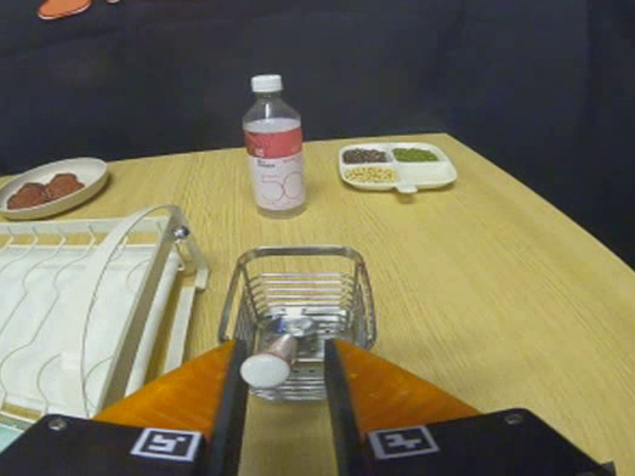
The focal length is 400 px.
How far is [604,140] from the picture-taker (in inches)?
29.66

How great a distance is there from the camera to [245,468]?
0.644 feet

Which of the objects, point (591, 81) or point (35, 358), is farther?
point (591, 81)

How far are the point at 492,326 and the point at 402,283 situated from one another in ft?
0.30

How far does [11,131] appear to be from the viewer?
648 mm

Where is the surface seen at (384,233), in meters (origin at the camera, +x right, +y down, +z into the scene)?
(0.071, -0.005, 0.420)

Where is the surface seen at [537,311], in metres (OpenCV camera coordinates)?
(0.188, 0.074, 0.297)

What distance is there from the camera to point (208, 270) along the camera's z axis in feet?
1.20

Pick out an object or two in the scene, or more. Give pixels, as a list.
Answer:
- spoon (268,361)
- small wire basket (298,254)
- white wire dish rack (7,316)
- clear bottle (275,152)

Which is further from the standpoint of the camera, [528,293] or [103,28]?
[103,28]

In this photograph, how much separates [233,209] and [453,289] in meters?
0.28

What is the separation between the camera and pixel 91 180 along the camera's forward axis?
0.55 metres

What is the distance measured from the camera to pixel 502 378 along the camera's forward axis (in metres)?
0.24

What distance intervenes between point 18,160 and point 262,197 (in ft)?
2.18

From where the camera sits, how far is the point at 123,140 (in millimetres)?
686

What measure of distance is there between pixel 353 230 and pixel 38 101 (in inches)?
27.69

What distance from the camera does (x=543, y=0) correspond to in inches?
22.66

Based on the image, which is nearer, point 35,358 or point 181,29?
point 35,358
